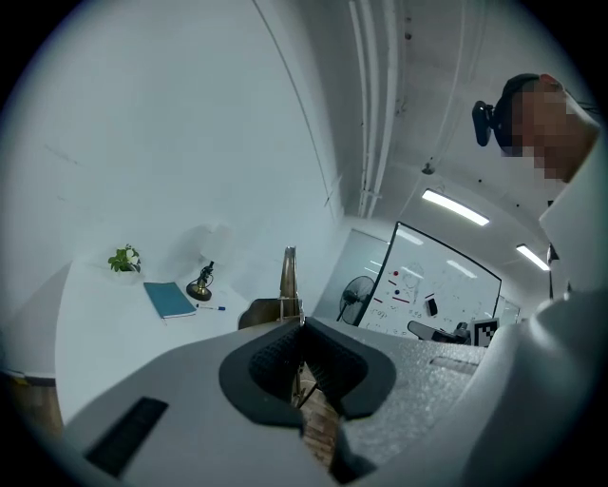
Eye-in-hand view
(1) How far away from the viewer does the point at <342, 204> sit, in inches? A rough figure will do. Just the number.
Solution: 116
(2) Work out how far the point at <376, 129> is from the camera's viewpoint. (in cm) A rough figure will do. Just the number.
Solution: 127
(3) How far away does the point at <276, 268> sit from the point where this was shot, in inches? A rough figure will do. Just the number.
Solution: 59
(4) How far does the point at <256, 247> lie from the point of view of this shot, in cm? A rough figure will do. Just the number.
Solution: 110
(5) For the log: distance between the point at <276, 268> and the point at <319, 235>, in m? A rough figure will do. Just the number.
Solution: 1.07
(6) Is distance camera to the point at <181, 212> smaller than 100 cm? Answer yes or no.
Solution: yes
